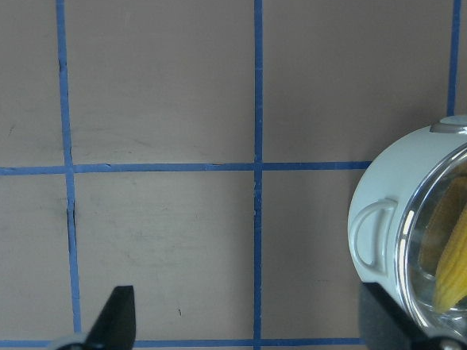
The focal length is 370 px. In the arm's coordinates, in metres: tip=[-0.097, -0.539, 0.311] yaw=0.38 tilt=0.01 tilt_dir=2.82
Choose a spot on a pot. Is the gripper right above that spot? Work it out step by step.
Pot: pixel (409, 199)
Where the gripper would land: (227, 182)
Offset right in the picture ≈ 0.169 m
Offset up in the picture ≈ 0.002 m
Picture right, in the arm's axes = (cos(yaw), sin(yaw)) = (cos(0.38), sin(0.38)) = (0.929, 0.371)
Picture up, in the arm's axes = (-sin(yaw), cos(yaw)) = (-0.371, 0.929)
Move = offset right × picture right + offset up × picture up = 0.169 × (0.929, 0.371) + 0.002 × (-0.371, 0.929) = (0.156, 0.065) m
Goal = tip + move = (-0.097, -0.539) + (0.156, 0.065) = (0.059, -0.474) m
Length of the move = √(0.156² + 0.065²) = 0.169 m
Lined up (within 0.02 m)? 0.169 ≥ 0.02, so no
